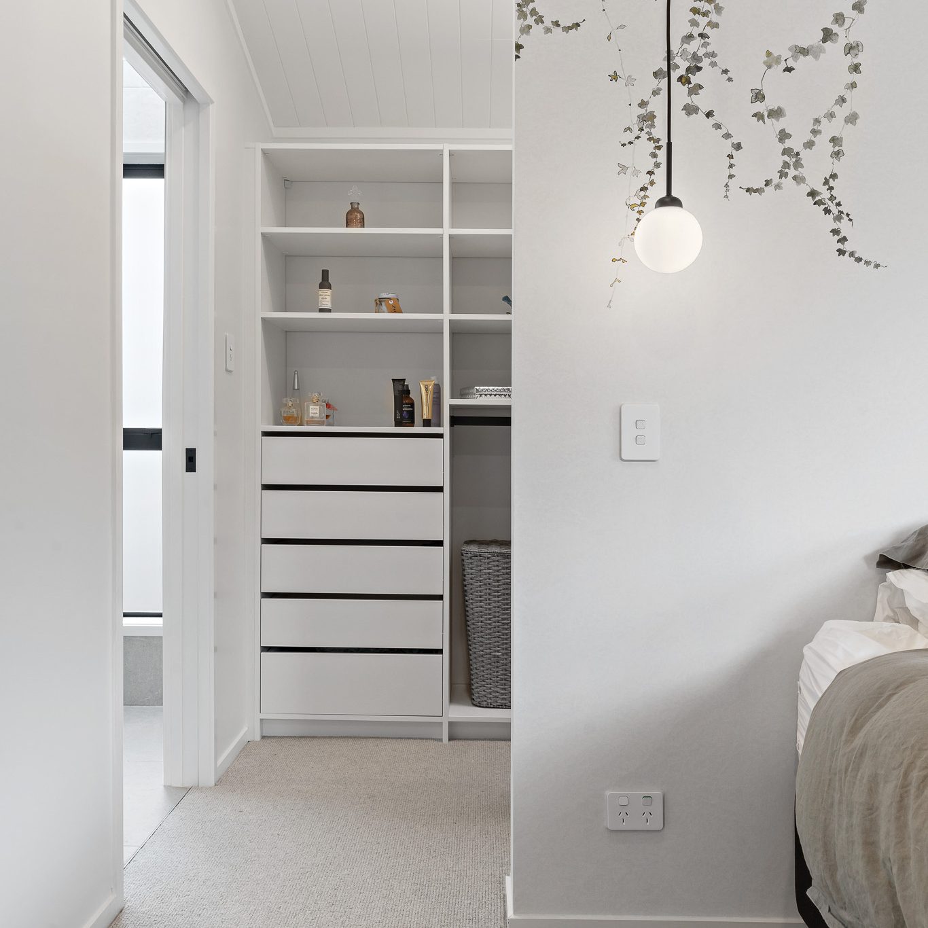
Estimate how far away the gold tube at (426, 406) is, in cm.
273.7
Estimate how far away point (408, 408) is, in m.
2.74
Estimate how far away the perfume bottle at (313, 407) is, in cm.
278.1
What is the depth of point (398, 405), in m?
2.75
